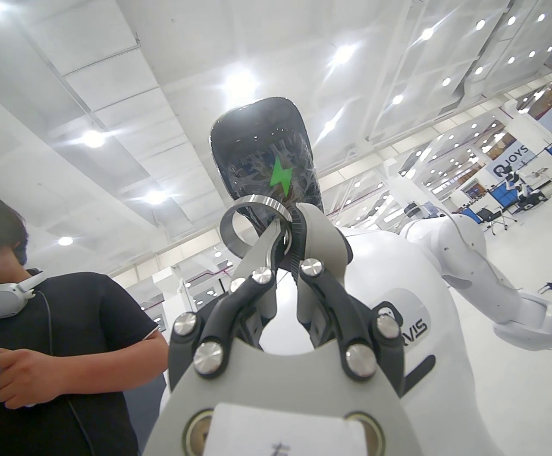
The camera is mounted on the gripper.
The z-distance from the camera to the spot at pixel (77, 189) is 2.422 metres.
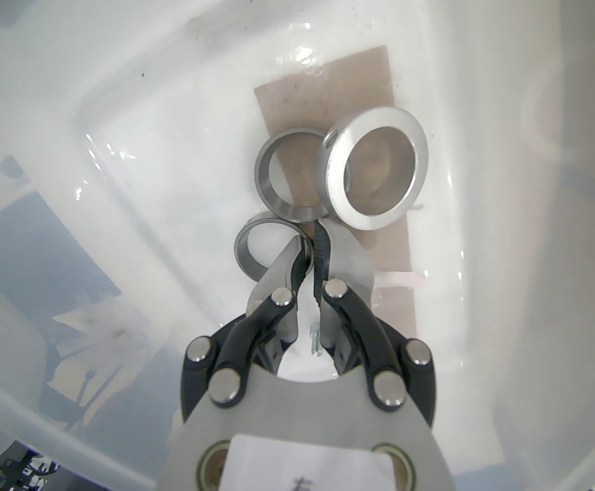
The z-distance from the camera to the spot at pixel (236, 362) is 0.061 metres.
